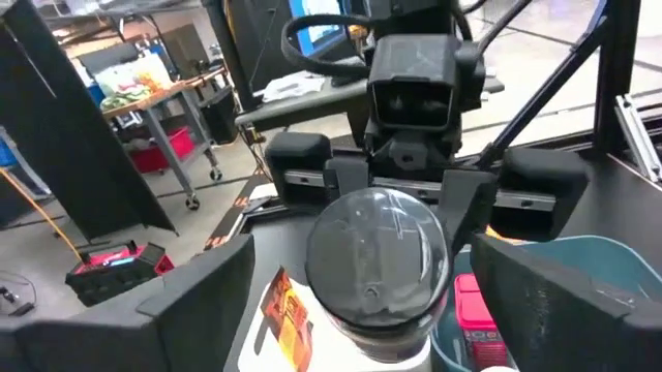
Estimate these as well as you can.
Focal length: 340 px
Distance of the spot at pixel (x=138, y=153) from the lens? Maybe 292.1 cm.
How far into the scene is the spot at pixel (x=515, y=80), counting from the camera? About 322.3 cm.
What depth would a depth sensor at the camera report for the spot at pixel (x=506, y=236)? 21.6 cm from the camera.
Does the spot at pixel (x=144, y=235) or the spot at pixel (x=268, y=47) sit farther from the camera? My answer is the spot at pixel (x=144, y=235).
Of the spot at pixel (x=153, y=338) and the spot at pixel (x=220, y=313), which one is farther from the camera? The spot at pixel (x=220, y=313) is deeper.
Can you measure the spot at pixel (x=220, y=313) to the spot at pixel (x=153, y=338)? I'd say 2.6 cm.
